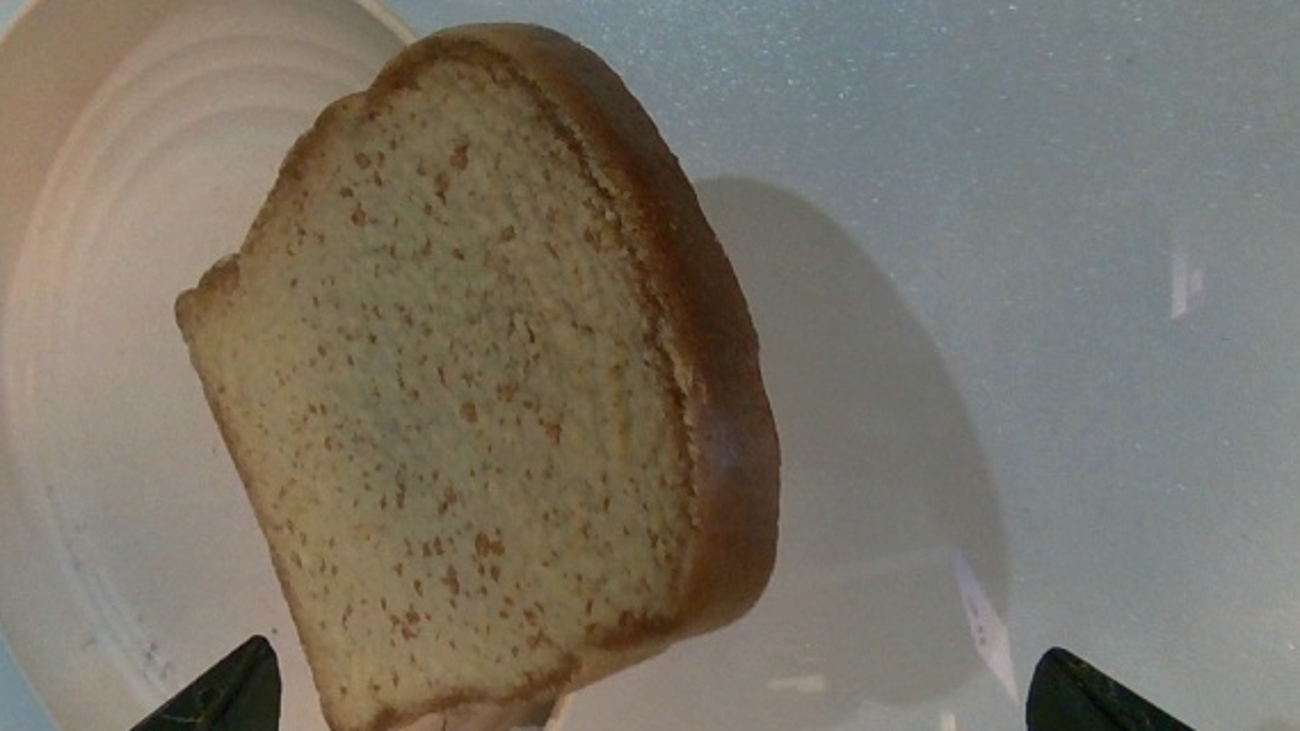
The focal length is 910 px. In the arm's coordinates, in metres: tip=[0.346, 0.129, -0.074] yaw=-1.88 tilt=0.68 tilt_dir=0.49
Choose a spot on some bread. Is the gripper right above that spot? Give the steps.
Bread: pixel (464, 396)
Where the gripper would land: (737, 625)
Gap right in the picture ≈ -0.046 m
Gap up in the picture ≈ 0.030 m
Picture right, in the arm's axes = (cos(yaw), sin(yaw)) = (cos(-1.88), sin(-1.88)) = (-0.304, -0.953)
Picture up, in the arm's axes = (-sin(yaw), cos(yaw)) = (0.953, -0.304)
Move = gap right × picture right + gap up × picture up = -0.046 × (-0.304, -0.953) + 0.030 × (0.953, -0.304) = (0.043, 0.035) m
Target = tip + move = (0.346, 0.129) + (0.043, 0.035) = (0.389, 0.164) m
Distance to move = √(0.043² + 0.035²) = 0.055 m
Lined up (within 0.02 m)? 0.055 ≥ 0.02, so no
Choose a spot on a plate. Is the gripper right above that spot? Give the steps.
Plate: pixel (53, 259)
Where the gripper would land: (737, 625)
Gap right in the picture ≈ -0.213 m
Gap up in the picture ≈ 0.067 m
Picture right, in the arm's axes = (cos(yaw), sin(yaw)) = (cos(-1.88), sin(-1.88)) = (-0.304, -0.953)
Picture up, in the arm's axes = (-sin(yaw), cos(yaw)) = (0.953, -0.304)
Move = gap right × picture right + gap up × picture up = -0.213 × (-0.304, -0.953) + 0.067 × (0.953, -0.304) = (0.129, 0.183) m
Target = tip + move = (0.346, 0.129) + (0.129, 0.183) = (0.475, 0.312) m
Distance to move = √(0.129² + 0.183²) = 0.224 m
Lined up (within 0.02 m)? 0.224 ≥ 0.02, so no
